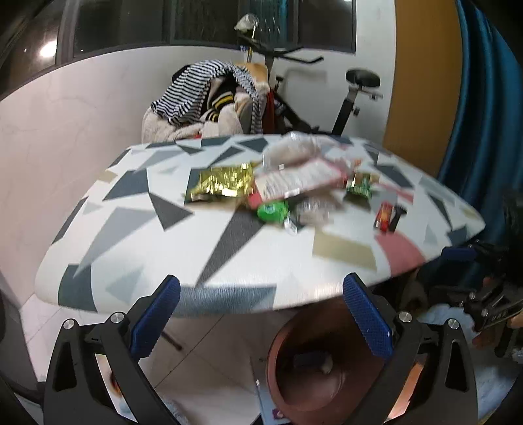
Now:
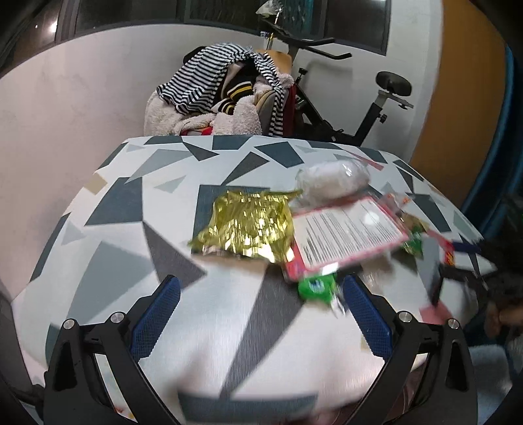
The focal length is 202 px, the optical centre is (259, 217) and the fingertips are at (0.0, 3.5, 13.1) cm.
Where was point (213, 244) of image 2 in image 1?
[199, 193]
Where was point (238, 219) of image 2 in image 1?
[215, 176]
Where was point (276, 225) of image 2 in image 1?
[243, 179]
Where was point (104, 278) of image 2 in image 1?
[119, 226]
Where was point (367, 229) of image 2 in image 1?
[312, 175]
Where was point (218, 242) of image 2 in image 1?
[201, 190]
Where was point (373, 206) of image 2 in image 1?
[320, 163]
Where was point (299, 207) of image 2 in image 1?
[263, 171]
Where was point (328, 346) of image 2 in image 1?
[284, 252]
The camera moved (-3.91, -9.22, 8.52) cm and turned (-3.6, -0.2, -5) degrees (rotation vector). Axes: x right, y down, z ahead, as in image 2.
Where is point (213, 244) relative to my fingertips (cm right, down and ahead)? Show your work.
Match in image 1: (199, 193)
Lens distortion: small
With the camera's turn undone = (199, 193) rotated by (3.6, 0.2, 5) degrees = (202, 175)
Disparity in y = 175 - 244 = -69 px
Pixels from centre = 175 - 217 = -42 px
Depth = (focal length * move down - pixels from centre * move ahead) / disparity = (202 * (-9.22) - (-42) * 8.52) / (-69) = (-1862.44 - (-357.84)) / (-69) = -1504.6 / (-69) = 21.8 cm
Right of the camera: about -5.1 cm
Down from the camera: about 3.0 cm
From the fingertips = (right, down, depth) - fingertips = (-5.1, 3.0, 21.8) - (0.0, 3.5, 13.1) = (-5.1, -0.5, 8.7) cm
Would the fingertips close on that exact spot? no
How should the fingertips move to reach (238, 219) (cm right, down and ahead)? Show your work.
Match in image 1: (215, 176)
Lens distortion: small
With the camera's turn undone = (215, 176) rotated by (3.6, 0.2, 5) degrees = (219, 159)
Disparity in y = 159 - 219 = -60 px
Pixels from centre = 159 - 217 = -58 px
Depth = (focal length * move down - pixels from centre * move ahead) / disparity = (202 * (-9.22) - (-58) * 8.52) / (-60) = (-1862.44 - (-494.16)) / (-60) = -1368.28 / (-60) = 22.8 cm
Right of the camera = (x - centre x) * depth / focal length = (238 - 259) * 22.8 / 202 = -2.4 cm
Down from the camera = (y - centre y) * depth / focal length = (219 - 217) * 22.8 / 202 = 0.2 cm
From the fingertips = (right, down, depth) - fingertips = (-2.4, 0.2, 22.8) - (0.0, 3.5, 13.1) = (-2.4, -3.3, 9.7) cm
Would the fingertips close on that exact spot? no
